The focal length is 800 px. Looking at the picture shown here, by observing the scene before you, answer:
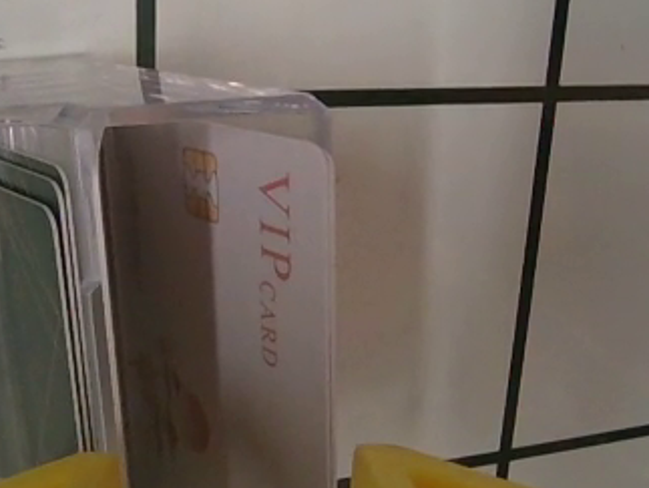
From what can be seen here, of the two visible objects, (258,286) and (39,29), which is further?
(39,29)

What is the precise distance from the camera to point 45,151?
0.341 ft

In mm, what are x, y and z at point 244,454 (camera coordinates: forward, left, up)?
(134, 14, -35)

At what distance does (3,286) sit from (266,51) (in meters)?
0.08

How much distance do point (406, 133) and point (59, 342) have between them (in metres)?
0.10

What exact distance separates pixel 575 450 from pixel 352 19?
0.14m

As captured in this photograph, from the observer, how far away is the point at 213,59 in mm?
162

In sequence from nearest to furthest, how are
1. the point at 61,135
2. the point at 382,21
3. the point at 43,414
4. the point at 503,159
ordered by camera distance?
the point at 61,135
the point at 43,414
the point at 382,21
the point at 503,159

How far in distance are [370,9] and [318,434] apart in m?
0.10

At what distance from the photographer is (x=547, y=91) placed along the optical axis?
0.653 feet

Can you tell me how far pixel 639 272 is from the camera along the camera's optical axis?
230mm

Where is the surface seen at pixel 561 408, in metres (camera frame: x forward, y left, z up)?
(0.233, -0.065, -0.045)

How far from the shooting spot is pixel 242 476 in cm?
13.6

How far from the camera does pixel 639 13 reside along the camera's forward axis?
0.20 m

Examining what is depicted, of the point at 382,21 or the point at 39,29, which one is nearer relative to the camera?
the point at 39,29

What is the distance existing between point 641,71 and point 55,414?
166mm

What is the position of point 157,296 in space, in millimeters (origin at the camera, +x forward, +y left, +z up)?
(144, 31, -10)

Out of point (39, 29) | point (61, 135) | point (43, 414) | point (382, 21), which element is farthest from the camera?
point (382, 21)

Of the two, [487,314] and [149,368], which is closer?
[149,368]

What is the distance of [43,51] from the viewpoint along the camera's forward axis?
0.482ft

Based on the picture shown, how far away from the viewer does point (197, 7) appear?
0.16 m

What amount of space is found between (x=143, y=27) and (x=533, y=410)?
149mm

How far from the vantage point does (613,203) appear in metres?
0.22
